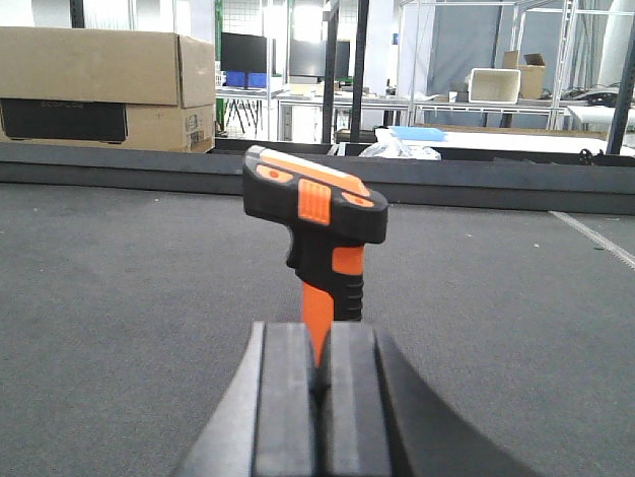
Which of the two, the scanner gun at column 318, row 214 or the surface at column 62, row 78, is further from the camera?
the surface at column 62, row 78
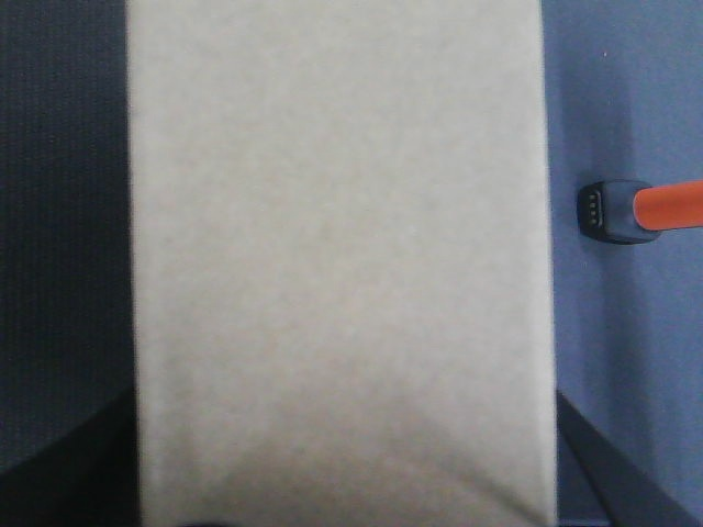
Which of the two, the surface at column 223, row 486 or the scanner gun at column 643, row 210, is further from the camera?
the scanner gun at column 643, row 210
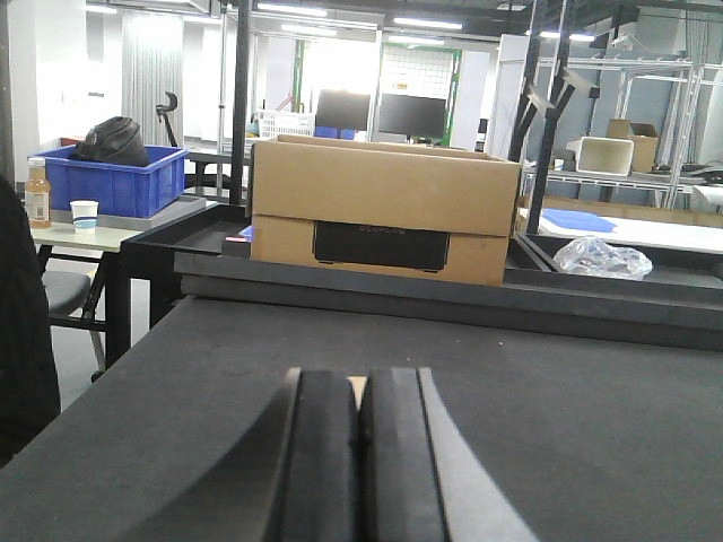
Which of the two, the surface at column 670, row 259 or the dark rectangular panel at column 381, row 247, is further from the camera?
the surface at column 670, row 259
